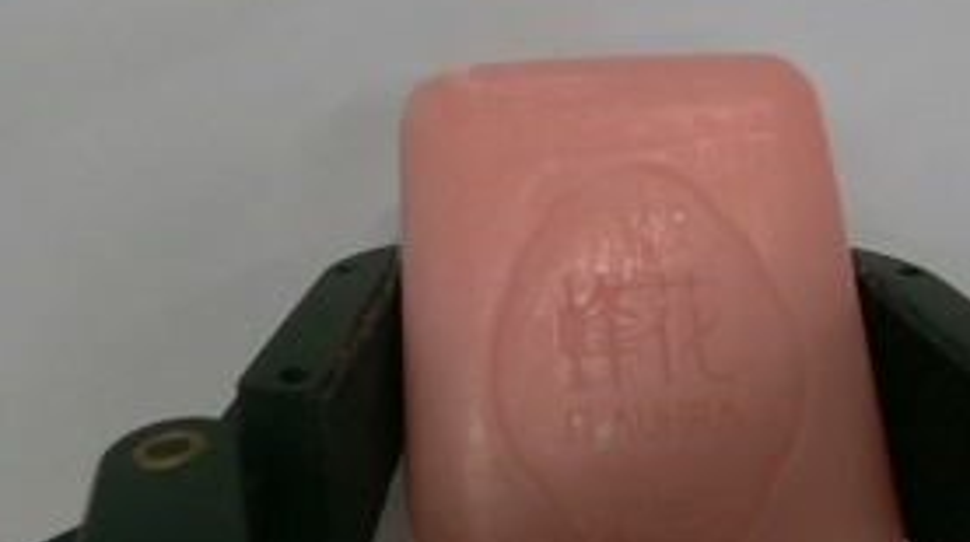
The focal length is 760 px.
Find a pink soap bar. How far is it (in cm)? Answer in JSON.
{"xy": [656, 522], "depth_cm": 7.4}
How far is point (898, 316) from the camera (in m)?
0.08
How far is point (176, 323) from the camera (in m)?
0.11
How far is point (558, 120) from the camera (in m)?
0.08
